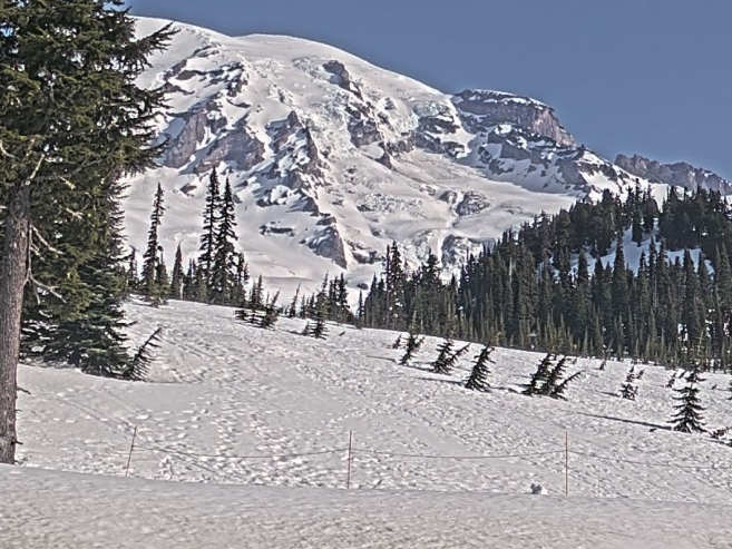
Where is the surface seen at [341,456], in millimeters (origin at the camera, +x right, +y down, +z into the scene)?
(-513, 4655, 30421)

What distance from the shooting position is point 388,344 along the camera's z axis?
65.2m

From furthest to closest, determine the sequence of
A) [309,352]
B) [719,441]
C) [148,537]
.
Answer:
[309,352]
[719,441]
[148,537]

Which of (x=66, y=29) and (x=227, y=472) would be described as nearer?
(x=66, y=29)

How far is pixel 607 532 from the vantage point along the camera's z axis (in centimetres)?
1560

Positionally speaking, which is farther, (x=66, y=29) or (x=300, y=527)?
(x=66, y=29)

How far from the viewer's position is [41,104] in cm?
2211

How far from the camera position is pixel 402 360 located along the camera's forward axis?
2215 inches

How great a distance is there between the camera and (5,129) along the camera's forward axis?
864 inches

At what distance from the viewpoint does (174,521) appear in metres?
14.5

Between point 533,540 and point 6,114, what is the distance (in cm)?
1287

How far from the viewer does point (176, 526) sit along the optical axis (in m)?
14.4

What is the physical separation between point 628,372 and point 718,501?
134ft

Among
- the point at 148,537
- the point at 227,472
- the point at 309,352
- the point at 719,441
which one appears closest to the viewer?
the point at 148,537

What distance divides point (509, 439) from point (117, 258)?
17.9 metres

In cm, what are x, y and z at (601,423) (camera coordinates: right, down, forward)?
(839, 539, 4091)

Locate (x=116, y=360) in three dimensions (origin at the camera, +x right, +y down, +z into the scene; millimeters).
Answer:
(-7982, 2924, 41651)

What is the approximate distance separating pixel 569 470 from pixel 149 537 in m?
19.2

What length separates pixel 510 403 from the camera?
4316cm

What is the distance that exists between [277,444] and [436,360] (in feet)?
91.8

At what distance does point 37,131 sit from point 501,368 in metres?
41.3

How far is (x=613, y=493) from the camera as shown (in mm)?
29018

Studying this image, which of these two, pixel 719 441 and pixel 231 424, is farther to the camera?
pixel 719 441
